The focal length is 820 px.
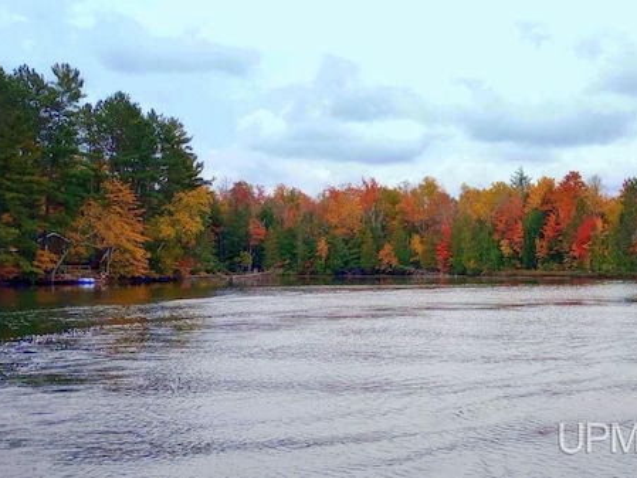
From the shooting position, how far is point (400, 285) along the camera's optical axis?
77.0 m

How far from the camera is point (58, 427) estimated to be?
14811mm

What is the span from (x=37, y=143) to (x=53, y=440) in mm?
61507

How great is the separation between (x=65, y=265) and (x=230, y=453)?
6601 centimetres

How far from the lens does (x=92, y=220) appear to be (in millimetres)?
74922

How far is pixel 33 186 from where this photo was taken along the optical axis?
214 feet

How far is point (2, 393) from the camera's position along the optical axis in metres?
17.9

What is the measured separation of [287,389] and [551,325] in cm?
1714

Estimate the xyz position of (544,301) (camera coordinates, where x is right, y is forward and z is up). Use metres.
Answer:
(13.31, 48.45, -3.68)

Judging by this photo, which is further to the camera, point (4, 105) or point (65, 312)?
point (4, 105)

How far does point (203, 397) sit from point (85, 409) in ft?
8.36

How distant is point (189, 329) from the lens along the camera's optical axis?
31.9 m

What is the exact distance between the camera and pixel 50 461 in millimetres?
12656

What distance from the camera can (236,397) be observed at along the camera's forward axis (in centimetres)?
1776

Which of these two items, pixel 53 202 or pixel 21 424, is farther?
pixel 53 202

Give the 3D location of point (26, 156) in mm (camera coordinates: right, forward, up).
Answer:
(-23147, 65515, 6516)

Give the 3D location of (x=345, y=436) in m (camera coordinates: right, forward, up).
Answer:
(0.47, 14.20, -3.40)

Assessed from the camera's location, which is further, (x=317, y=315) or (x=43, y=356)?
(x=317, y=315)

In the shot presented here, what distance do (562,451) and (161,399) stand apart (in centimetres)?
849

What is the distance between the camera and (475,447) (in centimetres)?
1338

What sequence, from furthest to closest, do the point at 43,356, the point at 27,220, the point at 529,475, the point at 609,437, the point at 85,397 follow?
the point at 27,220 > the point at 43,356 > the point at 85,397 > the point at 609,437 > the point at 529,475

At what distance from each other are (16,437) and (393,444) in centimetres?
640

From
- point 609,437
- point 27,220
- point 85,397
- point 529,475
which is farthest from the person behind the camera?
point 27,220
